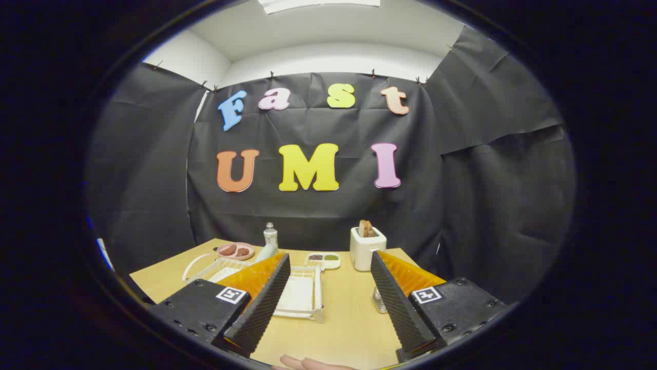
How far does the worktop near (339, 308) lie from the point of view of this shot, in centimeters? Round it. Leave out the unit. 36
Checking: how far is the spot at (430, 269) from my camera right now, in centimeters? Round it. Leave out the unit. 90
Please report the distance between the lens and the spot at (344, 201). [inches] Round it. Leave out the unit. 37
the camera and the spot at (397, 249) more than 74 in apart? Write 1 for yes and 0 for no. 0
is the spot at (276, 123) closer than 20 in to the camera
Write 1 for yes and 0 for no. 0
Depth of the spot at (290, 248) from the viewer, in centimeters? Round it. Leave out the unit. 92
